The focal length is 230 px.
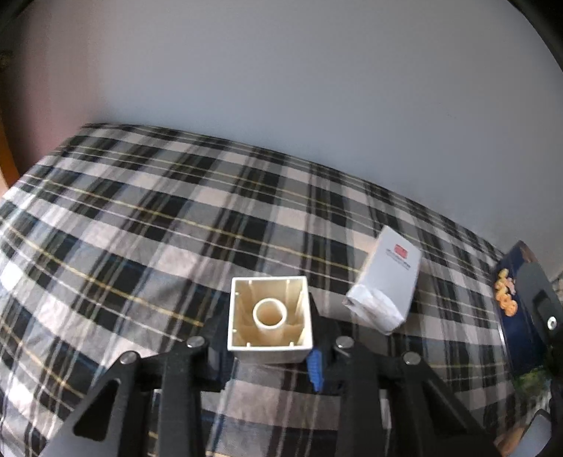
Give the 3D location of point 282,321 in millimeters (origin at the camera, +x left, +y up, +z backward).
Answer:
(-1, -36, -82)

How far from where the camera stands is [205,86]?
0.222 meters

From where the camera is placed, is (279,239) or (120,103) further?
(120,103)

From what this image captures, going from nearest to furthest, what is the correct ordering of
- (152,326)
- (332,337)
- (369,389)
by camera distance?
(369,389) < (332,337) < (152,326)

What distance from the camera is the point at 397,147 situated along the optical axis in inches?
9.60

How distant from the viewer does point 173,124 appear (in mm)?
256

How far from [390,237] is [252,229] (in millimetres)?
109

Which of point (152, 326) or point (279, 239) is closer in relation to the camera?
point (152, 326)

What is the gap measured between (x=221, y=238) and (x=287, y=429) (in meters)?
0.129

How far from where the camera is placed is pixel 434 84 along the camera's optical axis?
0.178 meters

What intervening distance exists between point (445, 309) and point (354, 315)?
11.0 cm

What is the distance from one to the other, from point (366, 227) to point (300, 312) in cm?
14.7

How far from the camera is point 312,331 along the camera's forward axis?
0.273ft

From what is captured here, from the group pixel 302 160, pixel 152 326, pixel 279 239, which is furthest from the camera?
pixel 302 160

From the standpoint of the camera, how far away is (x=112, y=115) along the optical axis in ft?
0.796

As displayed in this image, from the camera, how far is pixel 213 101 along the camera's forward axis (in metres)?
0.235

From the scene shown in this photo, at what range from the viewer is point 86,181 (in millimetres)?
159

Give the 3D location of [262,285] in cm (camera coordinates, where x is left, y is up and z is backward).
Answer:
(0.8, -2.4, -9.4)

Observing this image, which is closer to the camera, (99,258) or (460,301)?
(99,258)

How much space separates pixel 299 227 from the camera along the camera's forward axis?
0.185m

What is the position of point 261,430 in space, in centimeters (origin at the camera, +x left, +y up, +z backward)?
(0.9, -10.0, -7.9)

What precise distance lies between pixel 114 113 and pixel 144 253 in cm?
27.4

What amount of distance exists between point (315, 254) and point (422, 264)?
121mm
